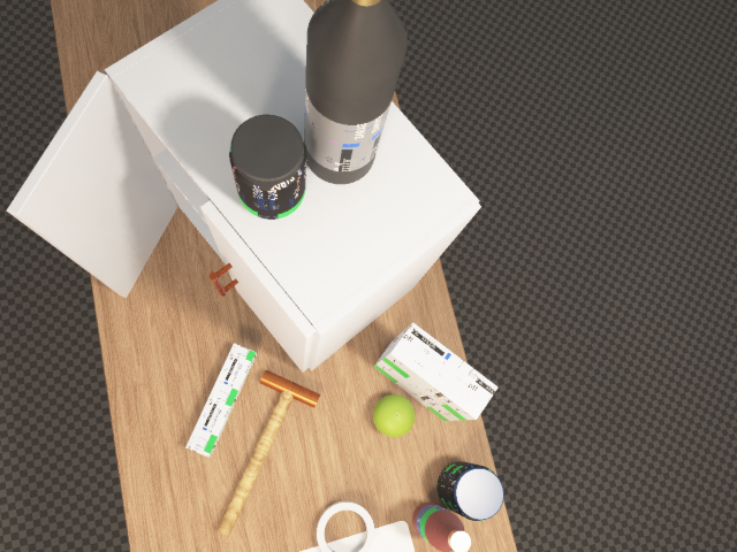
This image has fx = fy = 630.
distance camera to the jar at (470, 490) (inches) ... 41
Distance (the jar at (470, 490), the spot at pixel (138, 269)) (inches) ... 28
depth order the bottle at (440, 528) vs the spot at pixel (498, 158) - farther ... spot at pixel (498, 158)
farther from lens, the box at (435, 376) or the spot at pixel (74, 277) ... spot at pixel (74, 277)
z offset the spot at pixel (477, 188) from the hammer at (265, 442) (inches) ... 41
